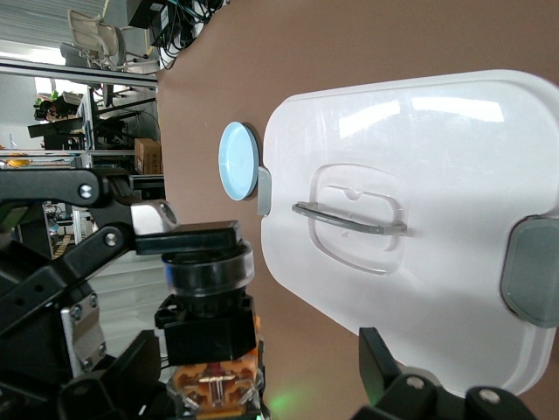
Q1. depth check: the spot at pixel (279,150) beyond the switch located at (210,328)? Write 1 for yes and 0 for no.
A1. 1

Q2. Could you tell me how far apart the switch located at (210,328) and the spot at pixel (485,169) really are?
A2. Approx. 199 mm

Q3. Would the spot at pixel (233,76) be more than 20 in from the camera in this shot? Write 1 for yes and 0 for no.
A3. 1

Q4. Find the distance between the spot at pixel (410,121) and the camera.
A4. Approx. 261 mm

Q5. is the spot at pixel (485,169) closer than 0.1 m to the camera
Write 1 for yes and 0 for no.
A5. 0

